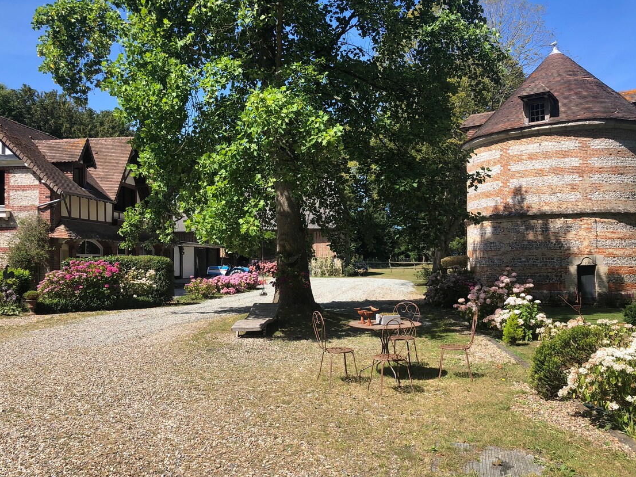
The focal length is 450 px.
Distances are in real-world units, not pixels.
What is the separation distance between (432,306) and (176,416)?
13189 millimetres

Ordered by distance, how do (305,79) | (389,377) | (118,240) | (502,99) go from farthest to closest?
(502,99) → (118,240) → (305,79) → (389,377)

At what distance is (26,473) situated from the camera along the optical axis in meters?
4.40

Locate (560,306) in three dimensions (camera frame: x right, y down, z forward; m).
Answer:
(9.45, 2.64, 17.64)

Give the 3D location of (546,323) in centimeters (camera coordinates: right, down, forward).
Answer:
(514, 192, 1021)

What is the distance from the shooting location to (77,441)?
5.12 m

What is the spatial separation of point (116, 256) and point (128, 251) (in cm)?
918

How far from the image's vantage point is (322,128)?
9517 mm

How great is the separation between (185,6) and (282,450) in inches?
494

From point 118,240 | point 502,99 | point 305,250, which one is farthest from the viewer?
point 502,99

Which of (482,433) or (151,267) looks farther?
(151,267)

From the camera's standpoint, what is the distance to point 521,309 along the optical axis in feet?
35.0

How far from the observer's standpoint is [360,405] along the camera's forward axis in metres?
6.31

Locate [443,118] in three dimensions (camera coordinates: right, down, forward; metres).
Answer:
(3.78, -3.60, 13.70)

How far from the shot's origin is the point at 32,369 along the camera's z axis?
849cm

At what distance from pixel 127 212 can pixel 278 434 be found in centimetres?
1194

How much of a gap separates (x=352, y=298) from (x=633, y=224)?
11.7 meters

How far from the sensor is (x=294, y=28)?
12.7 meters

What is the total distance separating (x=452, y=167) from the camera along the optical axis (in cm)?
1471

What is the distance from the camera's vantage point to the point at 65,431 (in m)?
5.41

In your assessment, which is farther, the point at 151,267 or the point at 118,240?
the point at 118,240

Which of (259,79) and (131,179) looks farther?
(131,179)

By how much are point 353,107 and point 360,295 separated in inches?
458
